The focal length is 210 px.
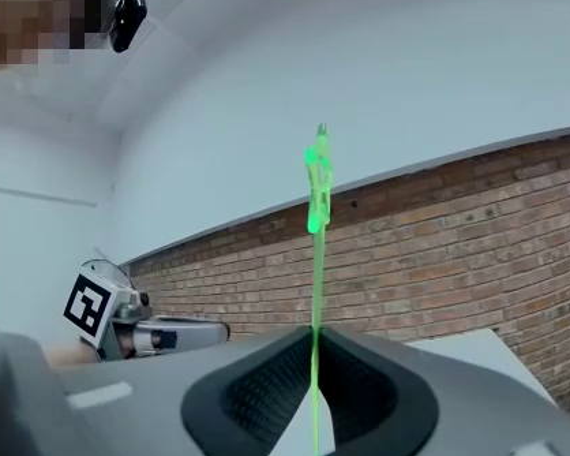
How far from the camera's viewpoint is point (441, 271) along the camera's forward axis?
650 mm

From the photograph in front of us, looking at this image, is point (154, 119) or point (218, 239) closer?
point (218, 239)

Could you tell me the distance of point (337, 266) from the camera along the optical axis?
2.889 ft

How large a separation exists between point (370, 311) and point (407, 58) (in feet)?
3.665

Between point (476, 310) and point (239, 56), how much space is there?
1.938 m

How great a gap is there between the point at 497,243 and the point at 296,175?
2.844 feet

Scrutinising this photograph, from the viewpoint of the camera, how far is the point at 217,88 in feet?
4.094

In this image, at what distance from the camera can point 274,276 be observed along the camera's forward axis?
105.4 centimetres

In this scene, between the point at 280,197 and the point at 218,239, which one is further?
the point at 218,239

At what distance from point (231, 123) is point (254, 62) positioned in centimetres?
44.1

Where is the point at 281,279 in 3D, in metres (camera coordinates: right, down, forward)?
(-0.020, 0.260, 1.031)

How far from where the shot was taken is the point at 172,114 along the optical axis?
155.0 cm

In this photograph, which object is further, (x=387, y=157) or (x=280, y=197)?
(x=280, y=197)

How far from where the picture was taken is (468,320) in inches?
22.39

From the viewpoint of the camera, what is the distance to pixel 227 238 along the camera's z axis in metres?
1.258

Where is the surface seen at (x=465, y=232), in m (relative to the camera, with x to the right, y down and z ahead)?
(0.688, 0.019, 0.609)

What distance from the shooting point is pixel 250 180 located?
3.284 feet

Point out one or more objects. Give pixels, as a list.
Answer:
- stick [317,291]
